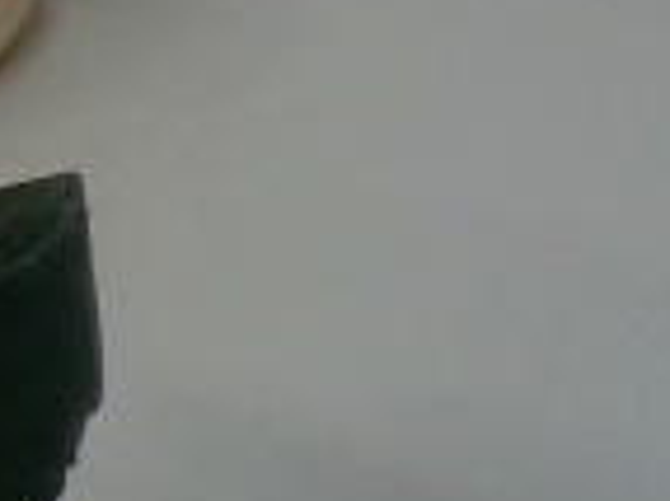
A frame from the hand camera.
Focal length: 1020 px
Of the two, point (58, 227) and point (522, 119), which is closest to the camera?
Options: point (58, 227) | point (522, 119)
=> point (58, 227)
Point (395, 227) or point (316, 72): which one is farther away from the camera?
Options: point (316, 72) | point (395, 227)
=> point (316, 72)
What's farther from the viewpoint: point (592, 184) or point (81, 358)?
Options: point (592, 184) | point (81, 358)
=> point (592, 184)
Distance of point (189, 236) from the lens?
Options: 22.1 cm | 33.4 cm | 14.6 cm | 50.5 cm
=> 22.1 cm
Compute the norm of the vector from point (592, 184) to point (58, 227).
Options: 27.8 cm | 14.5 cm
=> 14.5 cm
